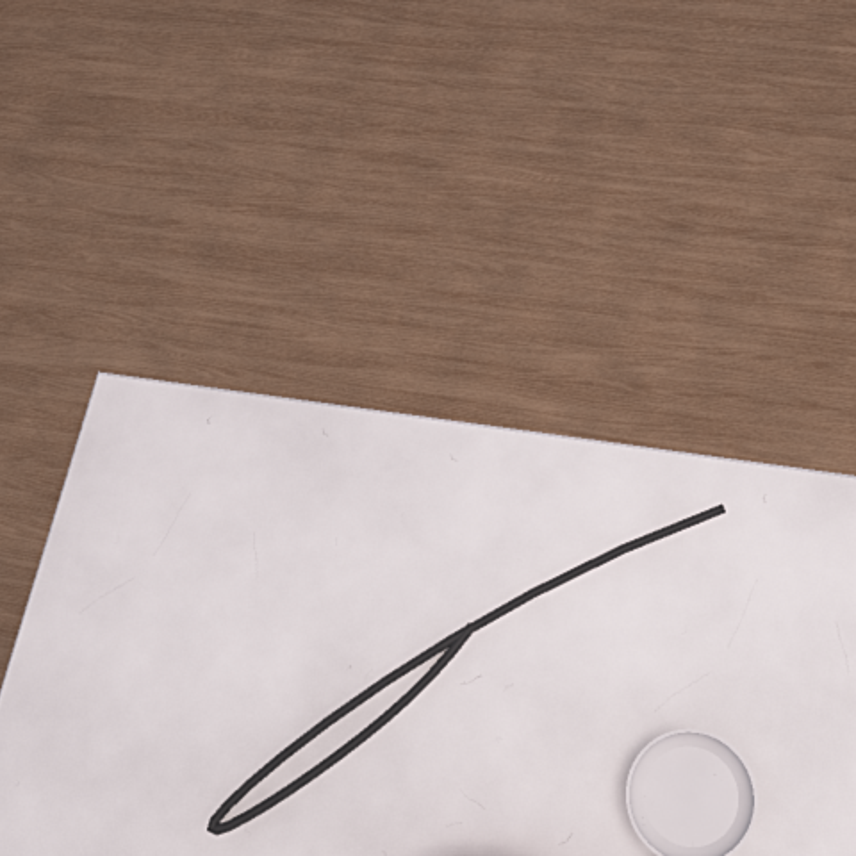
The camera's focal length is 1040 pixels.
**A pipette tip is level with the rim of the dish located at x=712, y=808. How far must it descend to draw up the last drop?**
0.7 cm.

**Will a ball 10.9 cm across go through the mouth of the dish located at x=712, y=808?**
No.

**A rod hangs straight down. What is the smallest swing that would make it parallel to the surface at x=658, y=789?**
90 deg.

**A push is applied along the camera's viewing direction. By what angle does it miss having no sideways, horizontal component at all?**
20 deg.

